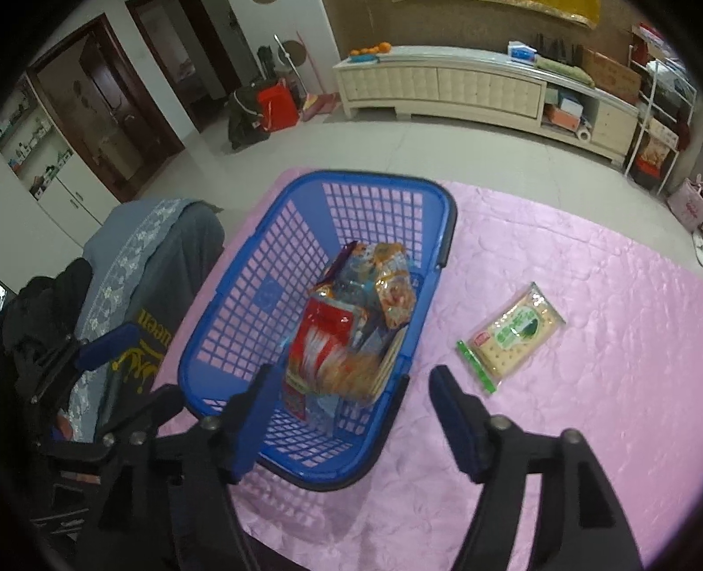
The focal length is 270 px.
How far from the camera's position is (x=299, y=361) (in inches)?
9.43

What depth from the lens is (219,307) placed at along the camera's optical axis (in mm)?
225

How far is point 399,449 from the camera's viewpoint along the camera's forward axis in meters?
0.236

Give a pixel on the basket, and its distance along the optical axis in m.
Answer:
[246,280], 0.251 m

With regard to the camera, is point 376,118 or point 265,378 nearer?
point 265,378

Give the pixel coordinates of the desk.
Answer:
(575,418)

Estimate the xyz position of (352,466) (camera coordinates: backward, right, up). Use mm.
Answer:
(-133, 0, -105)

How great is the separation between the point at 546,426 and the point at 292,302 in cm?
32.8

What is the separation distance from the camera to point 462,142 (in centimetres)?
114.2

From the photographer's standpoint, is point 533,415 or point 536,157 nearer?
point 533,415

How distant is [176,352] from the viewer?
357 millimetres

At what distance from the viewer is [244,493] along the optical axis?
0.233m

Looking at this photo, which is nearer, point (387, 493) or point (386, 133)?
point (387, 493)

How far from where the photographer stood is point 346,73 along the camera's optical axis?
1182mm

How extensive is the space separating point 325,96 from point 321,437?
2.095m

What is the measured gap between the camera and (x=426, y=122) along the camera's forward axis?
128.4cm

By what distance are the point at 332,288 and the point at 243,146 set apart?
72.58 inches

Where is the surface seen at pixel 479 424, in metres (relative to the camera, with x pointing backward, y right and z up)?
(-0.067, 0.038, -0.041)

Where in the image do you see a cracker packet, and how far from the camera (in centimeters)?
[513,336], 25.1 centimeters

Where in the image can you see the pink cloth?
[619,410]

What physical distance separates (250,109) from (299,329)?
5.762 feet
